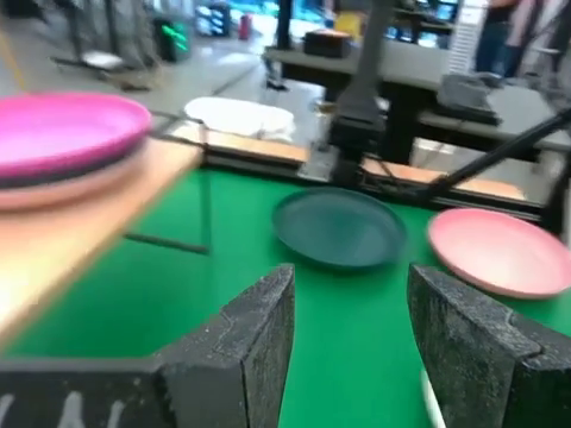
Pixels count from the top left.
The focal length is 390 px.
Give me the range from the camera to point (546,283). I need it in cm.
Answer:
48.8cm or so.
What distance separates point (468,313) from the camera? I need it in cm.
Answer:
Estimated at 7.0cm.
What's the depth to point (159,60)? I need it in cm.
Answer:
Point (159,60) sits about 437.3cm away.
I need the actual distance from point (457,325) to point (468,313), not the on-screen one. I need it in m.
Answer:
Estimated: 0.004m.
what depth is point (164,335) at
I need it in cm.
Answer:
Maybe 41.2cm.
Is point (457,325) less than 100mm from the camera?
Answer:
yep
